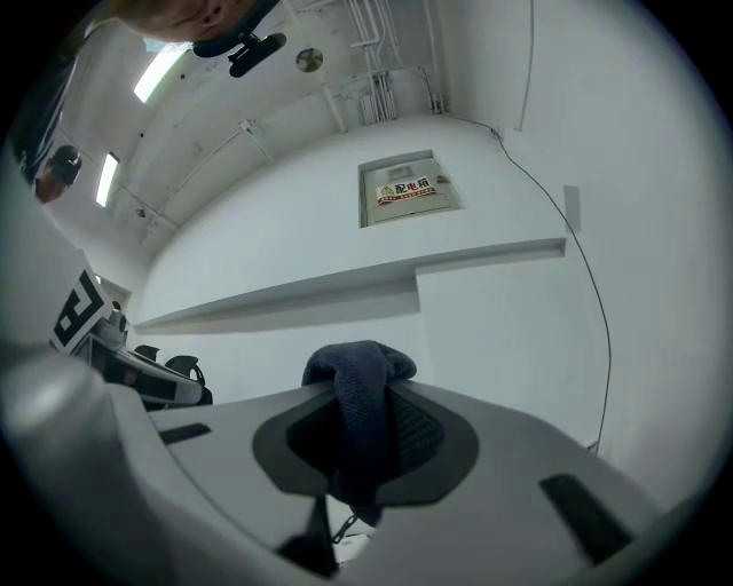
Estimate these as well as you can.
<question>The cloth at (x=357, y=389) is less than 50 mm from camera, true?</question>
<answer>nope</answer>
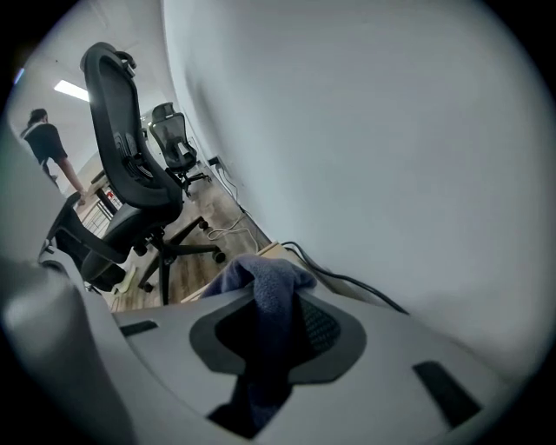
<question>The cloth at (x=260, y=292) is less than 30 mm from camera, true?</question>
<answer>nope</answer>
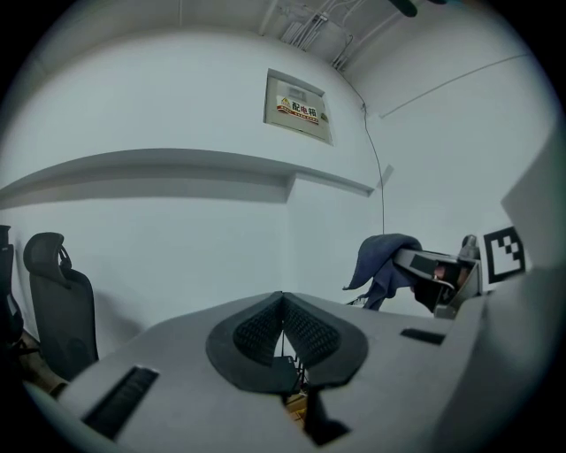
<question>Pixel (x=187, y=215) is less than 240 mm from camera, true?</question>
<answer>nope</answer>
